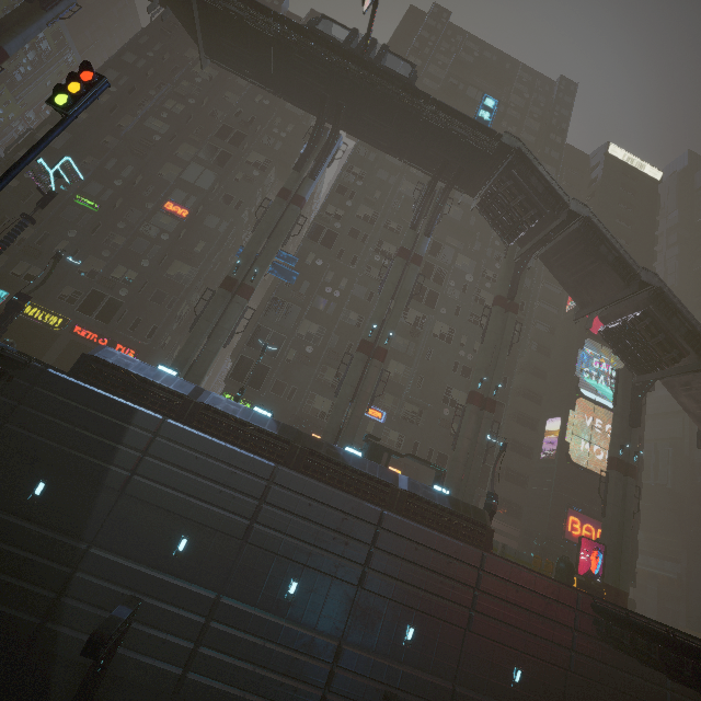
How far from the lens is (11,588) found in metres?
14.1

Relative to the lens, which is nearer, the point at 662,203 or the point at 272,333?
the point at 272,333

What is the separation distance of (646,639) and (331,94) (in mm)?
38646

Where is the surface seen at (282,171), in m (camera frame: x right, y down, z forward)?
(-7.59, -19.85, 38.84)

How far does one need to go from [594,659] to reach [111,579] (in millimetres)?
24363

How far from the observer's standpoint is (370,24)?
942 inches

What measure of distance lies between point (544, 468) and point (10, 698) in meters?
38.1

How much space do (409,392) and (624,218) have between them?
39663mm

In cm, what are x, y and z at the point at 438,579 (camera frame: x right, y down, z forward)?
(449, 1169, 1786)

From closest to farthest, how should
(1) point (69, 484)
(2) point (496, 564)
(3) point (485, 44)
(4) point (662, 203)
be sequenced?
1. (1) point (69, 484)
2. (2) point (496, 564)
3. (3) point (485, 44)
4. (4) point (662, 203)

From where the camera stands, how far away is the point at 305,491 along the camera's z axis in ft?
58.0

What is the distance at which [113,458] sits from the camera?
16.2m

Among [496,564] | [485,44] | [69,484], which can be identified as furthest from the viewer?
[485,44]

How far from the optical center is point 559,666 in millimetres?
17969

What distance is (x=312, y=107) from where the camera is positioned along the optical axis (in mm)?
28734

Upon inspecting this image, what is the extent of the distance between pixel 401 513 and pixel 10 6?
275 ft

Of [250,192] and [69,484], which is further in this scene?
[250,192]

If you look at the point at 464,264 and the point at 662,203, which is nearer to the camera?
the point at 464,264

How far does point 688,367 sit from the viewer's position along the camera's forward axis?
2577 centimetres

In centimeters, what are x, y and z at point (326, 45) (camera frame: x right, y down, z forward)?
(-168, -2173, 2497)

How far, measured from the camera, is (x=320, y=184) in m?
65.2

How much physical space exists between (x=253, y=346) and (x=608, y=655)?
29367 millimetres

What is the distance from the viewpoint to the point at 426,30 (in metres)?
47.1
